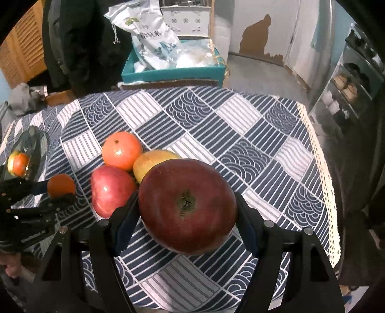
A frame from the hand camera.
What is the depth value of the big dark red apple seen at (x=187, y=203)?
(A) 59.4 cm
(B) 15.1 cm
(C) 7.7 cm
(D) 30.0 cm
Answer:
C
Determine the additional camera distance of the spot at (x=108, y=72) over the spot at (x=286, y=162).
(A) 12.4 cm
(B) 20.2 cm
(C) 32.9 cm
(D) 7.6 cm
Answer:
C
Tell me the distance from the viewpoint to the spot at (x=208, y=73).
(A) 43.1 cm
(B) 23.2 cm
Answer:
A
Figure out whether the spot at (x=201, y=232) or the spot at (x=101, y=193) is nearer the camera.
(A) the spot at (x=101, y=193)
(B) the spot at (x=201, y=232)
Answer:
B
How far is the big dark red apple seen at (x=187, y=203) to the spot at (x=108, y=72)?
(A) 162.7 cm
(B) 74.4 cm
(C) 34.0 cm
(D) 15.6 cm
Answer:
B
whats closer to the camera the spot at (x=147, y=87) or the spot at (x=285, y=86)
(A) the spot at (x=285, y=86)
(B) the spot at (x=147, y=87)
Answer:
B
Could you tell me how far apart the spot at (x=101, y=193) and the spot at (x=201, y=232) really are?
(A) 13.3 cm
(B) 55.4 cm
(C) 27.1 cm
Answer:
A
